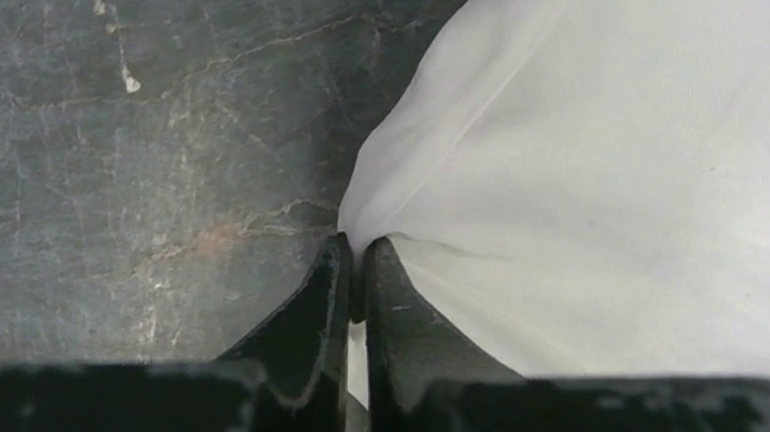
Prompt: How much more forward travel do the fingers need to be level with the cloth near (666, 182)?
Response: around 53 mm

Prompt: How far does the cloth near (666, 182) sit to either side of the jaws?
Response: right: 104 mm

